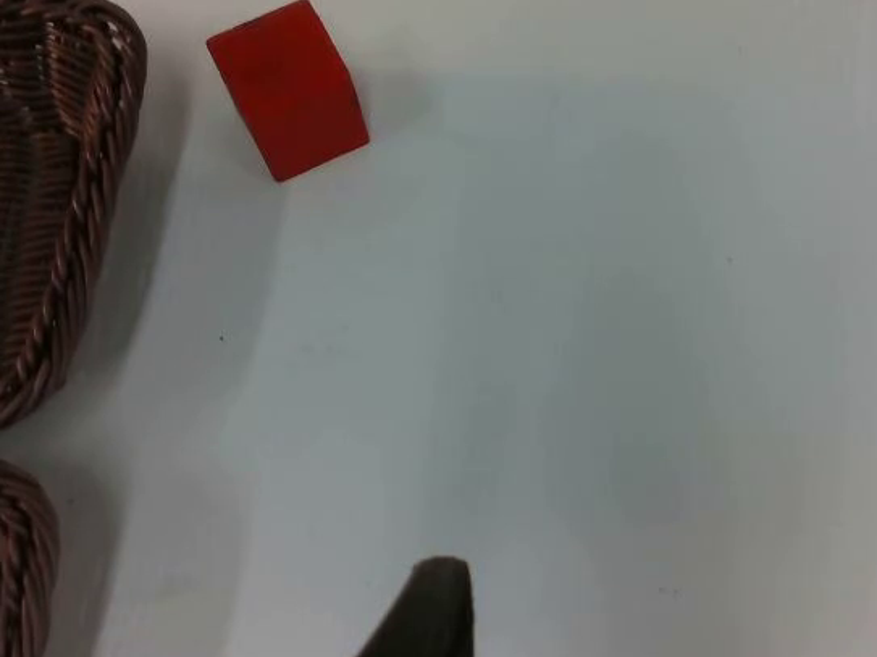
required jaw opening for the red cube at 278,62 - 48 mm
the red cube at 278,62 distance to camera - 424 mm
